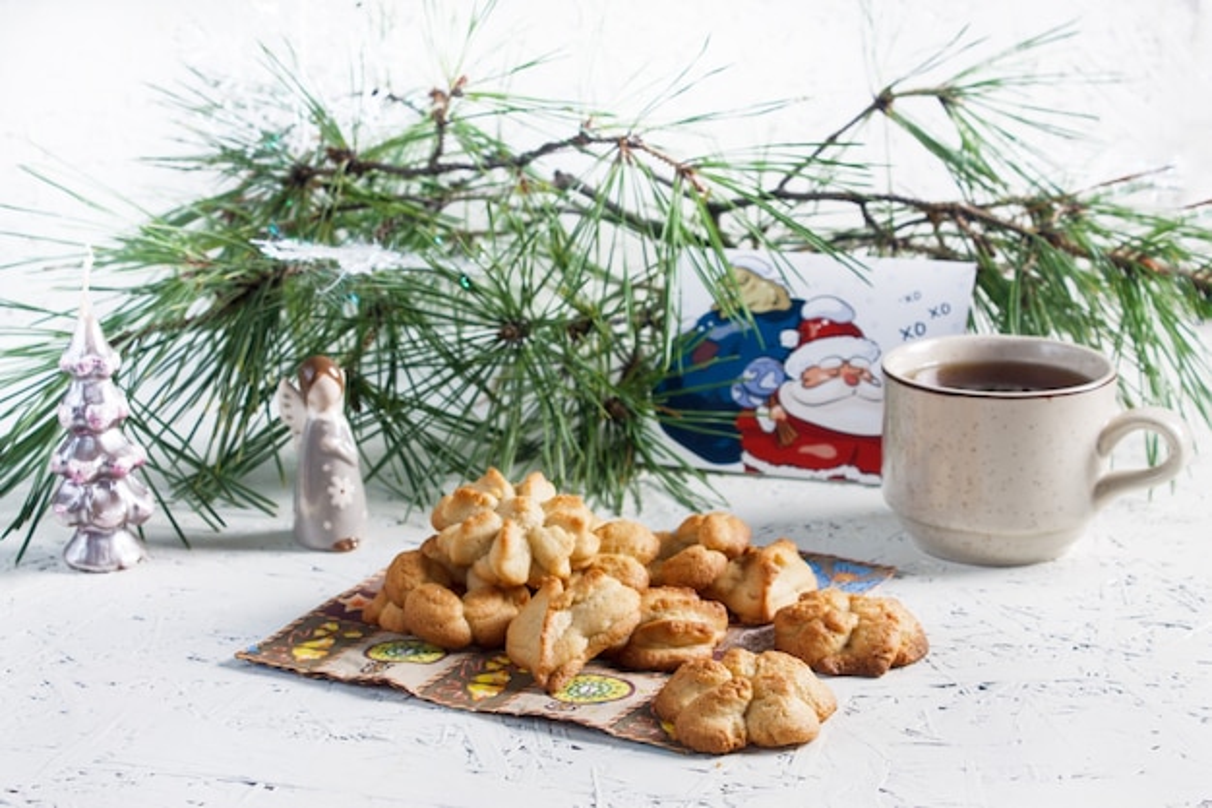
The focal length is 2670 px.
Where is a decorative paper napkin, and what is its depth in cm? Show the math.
Location: (492, 669)
Opposite edges: (242, 657), (893, 570)
Size in the image = √((893 − 242)² + (657 − 570)²) = 657 px
Actual size ≈ 24.0 cm
Distance from the camera = focal length × actual size ÷ size in the image = 2670 × 24.0 ÷ 657 = 97.5 cm
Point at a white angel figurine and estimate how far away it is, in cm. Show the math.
Location: (324, 460)
Opposite edges: (310, 359), (335, 551)
Size in the image = √((335 − 310)² + (551 − 359)²) = 194 px
Actual size ≈ 7.9 cm
Distance from the camera = focal length × actual size ÷ size in the image = 2670 × 7.9 ÷ 194 = 108.7 cm
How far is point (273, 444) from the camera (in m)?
1.177
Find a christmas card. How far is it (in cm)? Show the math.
Location: (800, 359)
Opposite edges: (665, 436), (974, 266)
Size in the image = √((974 − 665)² + (436 − 266)²) = 353 px
Actual size ≈ 15.4 cm
Distance from the camera = focal length × actual size ÷ size in the image = 2670 × 15.4 ÷ 353 = 116.5 cm
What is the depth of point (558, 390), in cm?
115.2
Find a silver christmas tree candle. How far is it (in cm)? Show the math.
Location: (97, 458)
Opposite edges: (90, 256), (105, 570)
Size in the image = √((105 − 90)² + (570 − 256)²) = 314 px
Actual size ≈ 12.5 cm
Distance from the camera = focal length × actual size ÷ size in the image = 2670 × 12.5 ÷ 314 = 106.3 cm
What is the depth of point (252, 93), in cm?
118.5
